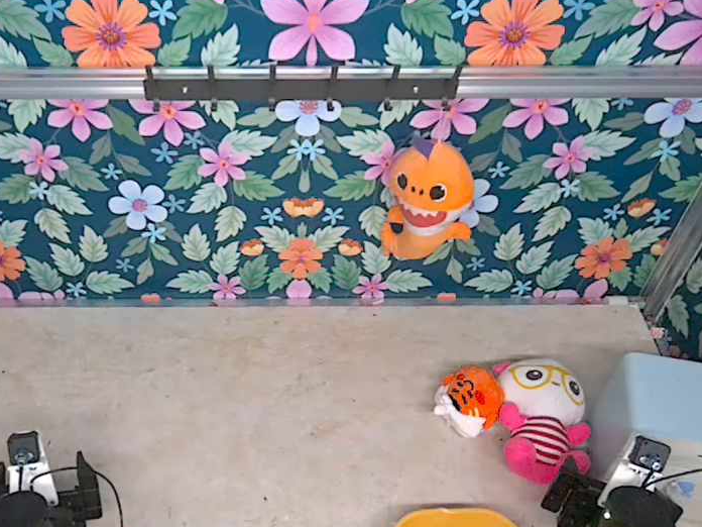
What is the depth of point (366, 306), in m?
1.24
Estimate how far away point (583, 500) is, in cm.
84.2
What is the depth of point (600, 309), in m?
1.24
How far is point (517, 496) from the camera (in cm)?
100.8
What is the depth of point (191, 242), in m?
1.18
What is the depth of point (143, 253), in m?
1.19
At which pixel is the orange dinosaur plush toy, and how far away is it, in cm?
(432, 189), 98.3 cm
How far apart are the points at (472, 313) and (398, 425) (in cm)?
26.9
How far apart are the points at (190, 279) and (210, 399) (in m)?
0.23
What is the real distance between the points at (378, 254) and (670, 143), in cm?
43.7
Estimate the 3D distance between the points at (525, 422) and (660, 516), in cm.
30.4
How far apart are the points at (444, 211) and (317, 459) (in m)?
0.38
